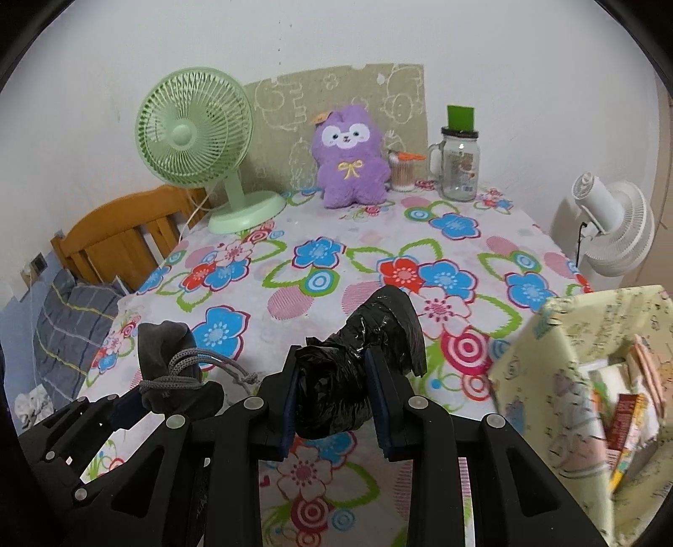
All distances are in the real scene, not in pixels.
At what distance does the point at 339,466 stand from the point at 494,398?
13.2 cm

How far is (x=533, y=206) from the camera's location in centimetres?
55.1

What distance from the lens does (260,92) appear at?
1.426ft

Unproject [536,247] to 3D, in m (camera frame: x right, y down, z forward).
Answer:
(0.310, -0.063, 0.305)

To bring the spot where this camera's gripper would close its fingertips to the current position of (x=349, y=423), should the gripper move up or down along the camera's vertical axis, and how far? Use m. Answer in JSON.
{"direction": "down", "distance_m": 0.028}

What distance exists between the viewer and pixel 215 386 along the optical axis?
0.13 metres

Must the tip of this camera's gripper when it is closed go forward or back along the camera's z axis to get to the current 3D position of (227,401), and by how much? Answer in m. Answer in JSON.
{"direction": "forward", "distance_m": 0.071}

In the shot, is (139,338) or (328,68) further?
(328,68)

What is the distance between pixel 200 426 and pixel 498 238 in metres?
0.41

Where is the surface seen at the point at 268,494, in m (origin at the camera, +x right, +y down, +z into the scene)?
(-0.047, 0.147, 0.138)

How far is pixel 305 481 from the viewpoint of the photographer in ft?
0.47

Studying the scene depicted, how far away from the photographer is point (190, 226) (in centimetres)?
61.2

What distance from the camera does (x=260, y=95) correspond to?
439mm

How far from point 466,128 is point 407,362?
43.6cm

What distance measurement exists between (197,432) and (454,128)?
1.693ft

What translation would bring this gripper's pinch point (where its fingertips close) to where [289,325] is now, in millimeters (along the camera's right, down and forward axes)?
(-48, 1, 134)

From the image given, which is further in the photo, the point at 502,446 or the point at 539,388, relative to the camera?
the point at 539,388

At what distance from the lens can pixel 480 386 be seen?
178mm

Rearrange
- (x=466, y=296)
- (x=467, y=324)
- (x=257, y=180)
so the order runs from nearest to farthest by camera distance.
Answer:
(x=467, y=324), (x=466, y=296), (x=257, y=180)

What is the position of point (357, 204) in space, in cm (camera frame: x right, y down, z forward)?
(4.4, -16.0, 47.5)

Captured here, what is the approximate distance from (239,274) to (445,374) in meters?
0.29

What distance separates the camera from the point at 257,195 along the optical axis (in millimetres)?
537

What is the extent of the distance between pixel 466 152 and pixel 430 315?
13.18 inches

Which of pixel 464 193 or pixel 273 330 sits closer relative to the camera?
pixel 273 330

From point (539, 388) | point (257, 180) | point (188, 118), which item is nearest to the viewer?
point (539, 388)

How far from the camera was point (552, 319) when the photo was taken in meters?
0.10

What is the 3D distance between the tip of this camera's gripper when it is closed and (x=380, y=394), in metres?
0.05
